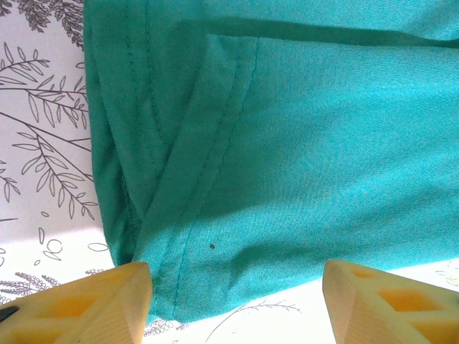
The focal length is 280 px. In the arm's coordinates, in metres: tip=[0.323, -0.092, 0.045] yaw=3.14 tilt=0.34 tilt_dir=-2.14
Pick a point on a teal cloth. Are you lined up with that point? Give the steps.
Teal cloth: at (276, 137)
Going straight down, the gripper lands at: (225, 244)
Offset right in the image ≈ 0.023 m
Offset up in the image ≈ 0.044 m
Image right, in the arm's axes = (cos(yaw), sin(yaw)) = (cos(3.14), sin(3.14)) = (-1.000, 0.002)
Image up, in the arm's axes = (-sin(yaw), cos(yaw)) = (-0.002, -1.000)
Move = offset right * image right + offset up * image up = 0.023 * (-1.000, 0.002) + 0.044 * (-0.002, -1.000) = (-0.023, -0.044) m
Goal = tip + move = (0.323, -0.092) + (-0.023, -0.044) = (0.300, -0.136) m
Distance to move = sqrt((-0.023)^2 + (-0.044)^2) = 0.050 m
Lined up (within 0.02 m)? 0.050 >= 0.02, so no
